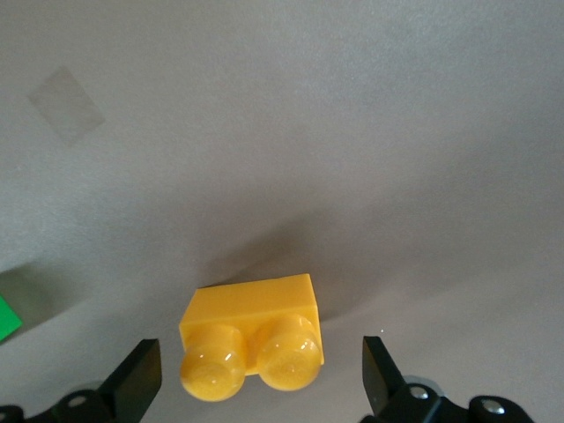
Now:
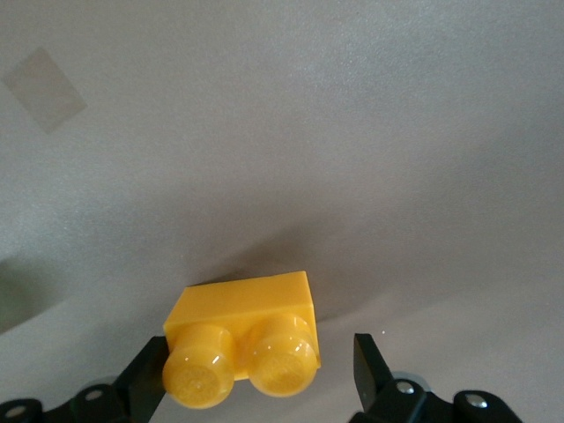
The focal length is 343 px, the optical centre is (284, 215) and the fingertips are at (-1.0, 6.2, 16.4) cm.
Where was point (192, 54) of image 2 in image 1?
[204, 71]
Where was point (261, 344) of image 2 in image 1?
[269, 342]
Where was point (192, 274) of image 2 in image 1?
[202, 276]
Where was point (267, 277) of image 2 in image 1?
[273, 279]
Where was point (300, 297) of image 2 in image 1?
[304, 299]
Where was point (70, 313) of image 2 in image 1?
[89, 313]
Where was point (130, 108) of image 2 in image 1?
[146, 122]
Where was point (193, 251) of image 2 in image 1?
[203, 254]
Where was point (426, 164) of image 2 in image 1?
[425, 160]
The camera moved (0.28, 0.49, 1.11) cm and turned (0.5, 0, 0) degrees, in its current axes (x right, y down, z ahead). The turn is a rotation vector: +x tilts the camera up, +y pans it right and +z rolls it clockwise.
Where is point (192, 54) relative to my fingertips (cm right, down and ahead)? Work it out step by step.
Same point in image 1: (204, 71)
Lens distortion: small
Without the rotation = (204, 71) rotated by (-0.5, 0, 0) degrees = (204, 75)
Shift in y = 75 - 54 = 21 px
Pixels from centre = 75 - 215 = -140 px
Depth = (focal length · move down - pixels from centre · move ahead) / shift = (343 · 0.49 - (-140) · 1.11) / 21 = (168.07 - (-155.4)) / 21 = 323.47 / 21 = 15.4 cm
Right of the camera = (x - centre x) · depth / focal length = (192 - 284) · 15.4 / 343 = -4.1 cm
Down from the camera = (y - centre y) · depth / focal length = (54 - 215) · 15.4 / 343 = -7.2 cm
From the fingertips = (right, down, depth) - fingertips = (-4.1, -7.2, 15.4) - (-1.0, 6.2, 16.4) = (-3.1, -13.4, -1.0) cm
Between the fingers? no
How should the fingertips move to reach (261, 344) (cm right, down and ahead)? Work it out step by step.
Same point in image 1: (269, 342)
Lens distortion: small
Without the rotation = (269, 342) rotated by (-0.5, 0, 0) degrees = (269, 345)
Shift in x = 269 - 261 = 8 px, too small to triangulate
Depth ≈ 12.7 cm
Right of the camera = (x - centre x) · depth / focal length = (261 - 284) · 12.7 / 343 = -0.9 cm
Down from the camera = (y - centre y) · depth / focal length = (344 - 215) · 12.7 / 343 = 4.8 cm
From the fingertips = (right, down, depth) - fingertips = (-0.9, 4.8, 12.7) - (-1.0, 6.2, 16.4) = (0.1, -1.4, -3.7) cm
Between the fingers? maybe
